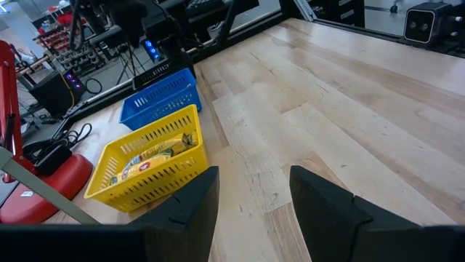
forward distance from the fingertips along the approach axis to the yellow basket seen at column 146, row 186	150 millimeters
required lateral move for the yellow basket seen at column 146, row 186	Left
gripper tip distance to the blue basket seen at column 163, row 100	341 millimeters
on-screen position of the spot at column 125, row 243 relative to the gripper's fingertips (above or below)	Below
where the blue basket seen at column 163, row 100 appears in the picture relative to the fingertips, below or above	Above
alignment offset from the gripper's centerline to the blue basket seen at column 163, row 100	Left 136 millimeters and down 32 millimeters
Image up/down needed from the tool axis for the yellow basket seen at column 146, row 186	Down
